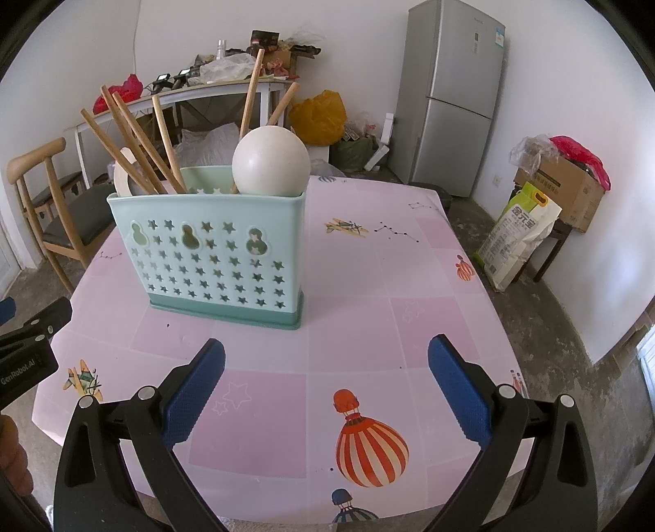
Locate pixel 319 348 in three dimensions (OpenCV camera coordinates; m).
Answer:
(-0.005, 0.075, 0.238)

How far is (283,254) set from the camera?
0.626 feet

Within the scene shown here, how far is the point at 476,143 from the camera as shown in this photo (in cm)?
147.3

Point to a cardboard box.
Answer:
[569,192]

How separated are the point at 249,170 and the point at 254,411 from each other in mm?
187

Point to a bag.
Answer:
[516,237]

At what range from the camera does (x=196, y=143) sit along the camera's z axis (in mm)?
1212

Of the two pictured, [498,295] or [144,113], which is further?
[144,113]

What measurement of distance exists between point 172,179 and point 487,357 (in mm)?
378

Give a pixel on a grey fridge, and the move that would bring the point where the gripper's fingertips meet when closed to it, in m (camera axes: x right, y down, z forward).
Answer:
(455, 94), offset (0.887, -1.233, 1.102)

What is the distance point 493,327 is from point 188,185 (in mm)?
409

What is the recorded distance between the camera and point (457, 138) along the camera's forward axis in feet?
4.783

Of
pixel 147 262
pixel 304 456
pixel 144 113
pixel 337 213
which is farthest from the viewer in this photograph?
pixel 144 113

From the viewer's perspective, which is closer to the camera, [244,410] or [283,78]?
[244,410]

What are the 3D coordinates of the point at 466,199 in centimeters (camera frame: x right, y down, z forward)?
(120.1, -60.7, 183.7)

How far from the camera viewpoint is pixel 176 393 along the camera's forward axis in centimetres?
6.2

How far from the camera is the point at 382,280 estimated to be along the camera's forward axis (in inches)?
12.53

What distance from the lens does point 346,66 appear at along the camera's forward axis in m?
1.541

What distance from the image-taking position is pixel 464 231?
4.670ft

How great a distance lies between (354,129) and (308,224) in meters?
1.753
